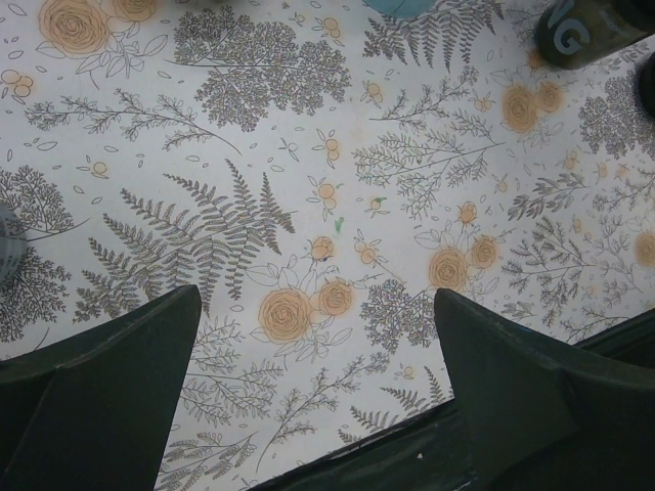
distance from the surface at x=528, y=223 to the surface at x=329, y=104 is roughly 22.0 cm
The z-distance from the camera to the surface at x=304, y=363 is 30.2 cm.
The z-distance from the camera to the surface at x=172, y=338 is 12.4 cm.
The depth of the surface at x=329, y=104 exceeds that of the surface at x=104, y=451 by 22.7 cm.
The picture puts the surface at x=484, y=472 at a depth of 10.5 cm.
The surface at x=528, y=223 sits 37.7 cm from the camera.
